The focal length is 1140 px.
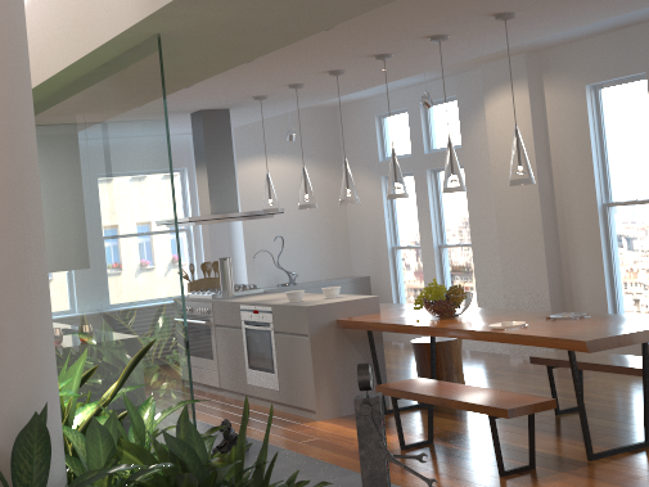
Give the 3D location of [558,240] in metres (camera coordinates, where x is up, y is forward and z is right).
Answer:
(0.02, 9.79, 2.03)

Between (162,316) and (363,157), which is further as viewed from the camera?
(363,157)

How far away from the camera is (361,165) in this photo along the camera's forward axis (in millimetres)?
12893

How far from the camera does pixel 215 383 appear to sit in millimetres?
10157

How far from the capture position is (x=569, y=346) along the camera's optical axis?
19.5 feet

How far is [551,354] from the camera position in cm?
768

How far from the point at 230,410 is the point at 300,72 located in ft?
9.18

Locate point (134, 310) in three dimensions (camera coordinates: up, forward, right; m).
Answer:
(-0.29, 5.21, -0.84)

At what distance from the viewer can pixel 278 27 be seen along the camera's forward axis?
470 cm

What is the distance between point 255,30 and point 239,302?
4979mm

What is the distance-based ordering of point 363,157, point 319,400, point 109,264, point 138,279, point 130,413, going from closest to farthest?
point 130,413 < point 138,279 < point 109,264 < point 319,400 < point 363,157

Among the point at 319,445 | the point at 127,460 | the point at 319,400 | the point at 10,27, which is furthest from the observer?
the point at 319,400

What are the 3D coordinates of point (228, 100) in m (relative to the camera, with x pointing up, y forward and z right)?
(1.22, 9.80, -0.82)

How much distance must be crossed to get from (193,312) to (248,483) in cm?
656

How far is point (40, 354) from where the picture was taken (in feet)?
11.9

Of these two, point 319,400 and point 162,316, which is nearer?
point 162,316

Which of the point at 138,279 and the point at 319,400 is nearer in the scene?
the point at 138,279

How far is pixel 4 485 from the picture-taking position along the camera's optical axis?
11.6ft

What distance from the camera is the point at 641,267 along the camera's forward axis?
8.97 meters

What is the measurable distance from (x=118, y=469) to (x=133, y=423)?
32.8 inches

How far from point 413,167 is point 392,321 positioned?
430cm

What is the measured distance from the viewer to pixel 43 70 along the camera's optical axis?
18.7 ft

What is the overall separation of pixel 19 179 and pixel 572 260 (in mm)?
6782
